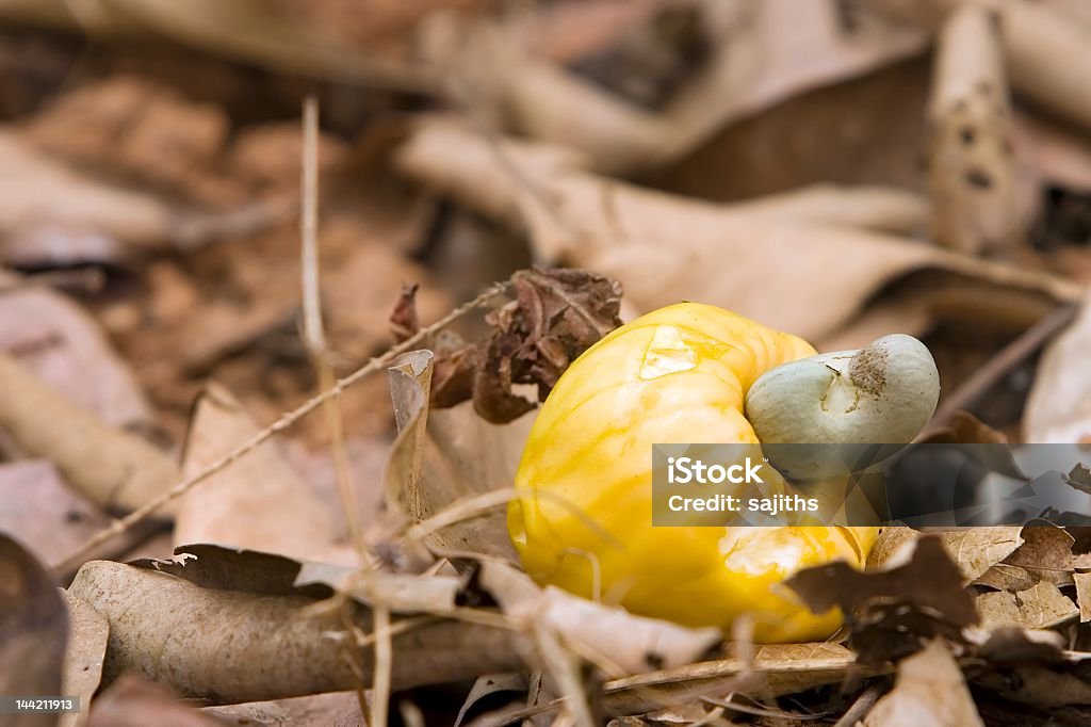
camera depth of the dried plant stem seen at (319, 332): 0.29 meters
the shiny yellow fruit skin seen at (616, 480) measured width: 0.05 meters
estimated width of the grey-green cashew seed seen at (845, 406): 0.02 meters
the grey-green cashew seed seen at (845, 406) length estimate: 0.03 meters
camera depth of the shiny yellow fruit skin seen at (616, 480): 0.28 meters
